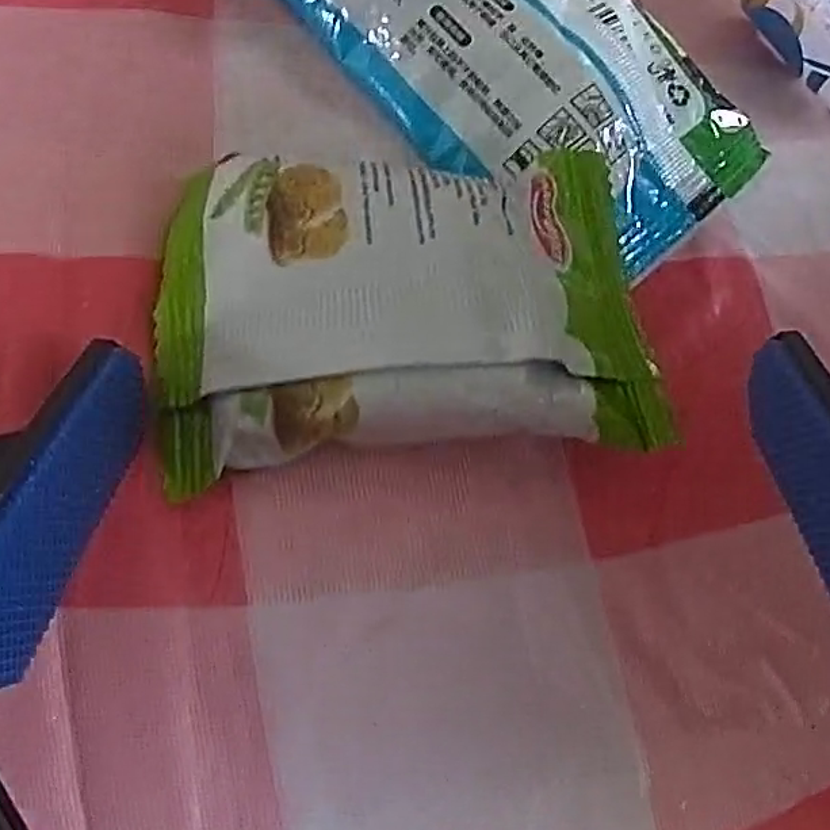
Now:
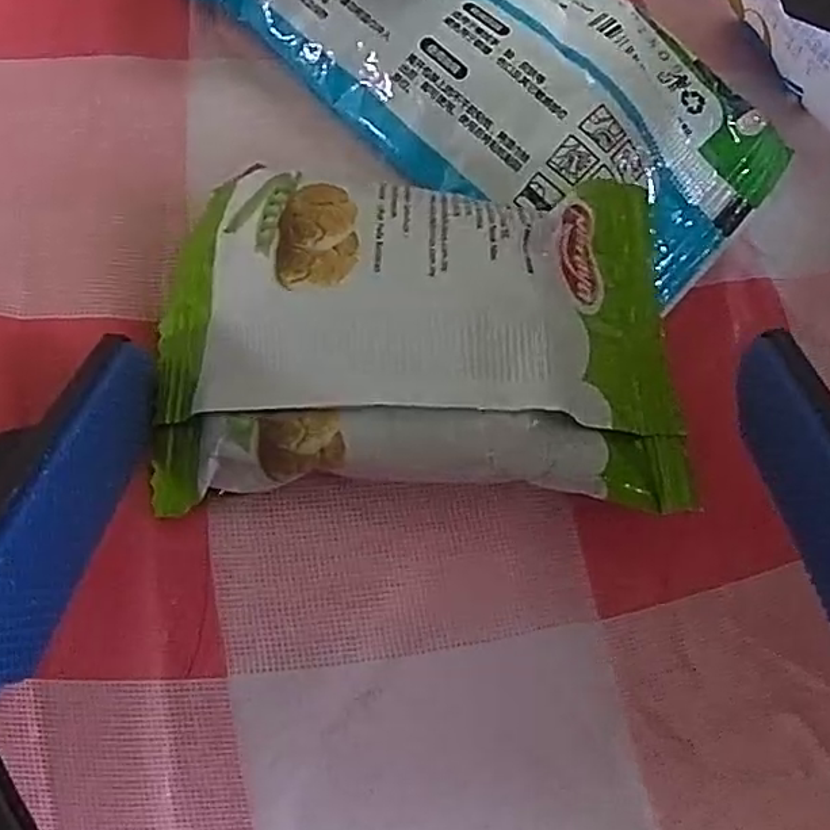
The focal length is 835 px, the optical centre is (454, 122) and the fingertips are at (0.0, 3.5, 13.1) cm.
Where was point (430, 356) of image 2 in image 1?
[429, 316]
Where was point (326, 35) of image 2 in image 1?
out of view
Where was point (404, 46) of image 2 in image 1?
[414, 12]
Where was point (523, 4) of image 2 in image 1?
out of view
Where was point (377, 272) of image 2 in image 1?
[368, 243]
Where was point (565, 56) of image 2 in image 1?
[564, 36]
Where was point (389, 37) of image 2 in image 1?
[401, 1]
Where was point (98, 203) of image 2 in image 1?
[130, 148]
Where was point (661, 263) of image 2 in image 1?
[634, 236]
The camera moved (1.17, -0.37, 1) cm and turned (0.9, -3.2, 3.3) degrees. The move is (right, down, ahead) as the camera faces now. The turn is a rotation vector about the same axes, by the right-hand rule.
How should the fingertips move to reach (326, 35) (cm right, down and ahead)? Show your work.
Same point in image 1: out of view, so can't triangulate
Depth by eye: about 15.9 cm
Right of the camera = (x - centre x) * depth / focal length = (326 - 454) * 15.9 / 835 = -2.4 cm
Down from the camera = (y - centre y) * depth / focal length = (35 - 122) * 15.9 / 835 = -1.7 cm
From the fingertips = (right, down, depth) - fingertips = (-2.4, -1.7, 15.9) - (0.0, 3.5, 13.1) = (-2.4, -5.2, 2.8) cm
Would closing now pinch that exact spot? no
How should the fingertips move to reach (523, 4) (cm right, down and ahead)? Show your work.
Same point in image 1: out of view, so can't triangulate
Depth by eye: about 16.4 cm
Right of the camera = (x - centre x) * depth / focal length = (523 - 454) * 16.4 / 835 = 1.4 cm
Down from the camera = (y - centre y) * depth / focal length = (4 - 122) * 16.4 / 835 = -2.3 cm
From the fingertips = (right, down, depth) - fingertips = (1.4, -2.3, 16.4) - (0.0, 3.5, 13.1) = (1.4, -5.8, 3.3) cm
Would closing now pinch that exact spot? no
